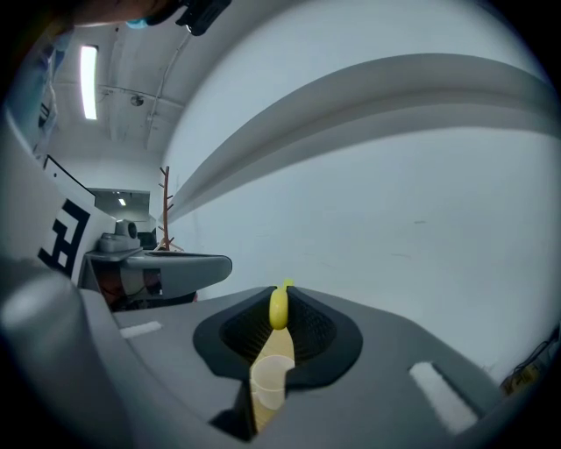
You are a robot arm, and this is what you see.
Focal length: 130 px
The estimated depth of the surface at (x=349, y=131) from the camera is 351 mm.
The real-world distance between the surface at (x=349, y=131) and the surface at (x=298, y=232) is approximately 385 mm.
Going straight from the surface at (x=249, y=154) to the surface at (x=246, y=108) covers 232 mm.
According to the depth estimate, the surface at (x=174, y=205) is 1364 mm from the camera.
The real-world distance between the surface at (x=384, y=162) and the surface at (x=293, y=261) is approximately 448 mm.
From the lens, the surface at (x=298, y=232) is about 475 mm away.
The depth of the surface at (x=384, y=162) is 303 mm.
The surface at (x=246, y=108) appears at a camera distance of 411 mm.
